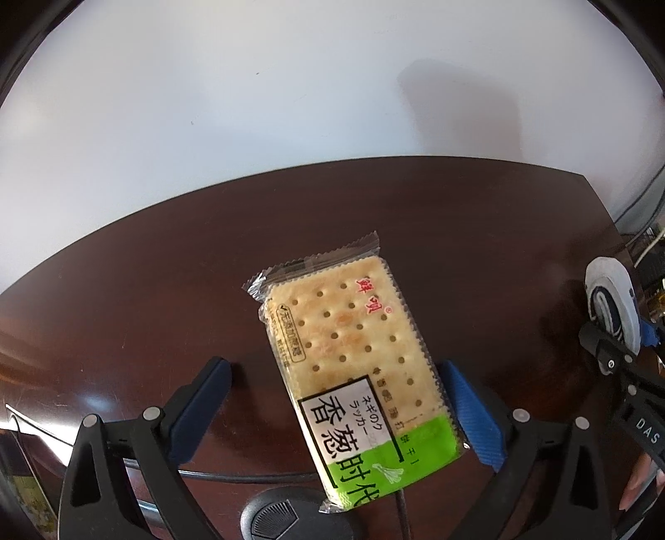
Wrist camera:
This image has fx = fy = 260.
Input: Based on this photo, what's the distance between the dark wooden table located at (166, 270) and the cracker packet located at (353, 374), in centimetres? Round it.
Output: approx 17 centimeters
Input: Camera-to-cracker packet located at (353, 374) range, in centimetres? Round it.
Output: 10 centimeters.
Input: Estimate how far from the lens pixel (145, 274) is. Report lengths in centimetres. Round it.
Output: Depth: 17 centimeters.
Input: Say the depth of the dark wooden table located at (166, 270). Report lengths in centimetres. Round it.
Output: Roughly 17 centimeters.
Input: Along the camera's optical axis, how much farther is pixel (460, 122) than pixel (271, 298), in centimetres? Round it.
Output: It's 10 centimeters farther away.
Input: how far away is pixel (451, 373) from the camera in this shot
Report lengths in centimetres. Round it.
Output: It's about 11 centimeters away.
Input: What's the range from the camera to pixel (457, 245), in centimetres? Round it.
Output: Approximately 18 centimeters.
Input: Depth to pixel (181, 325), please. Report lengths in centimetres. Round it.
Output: It's about 16 centimeters away.
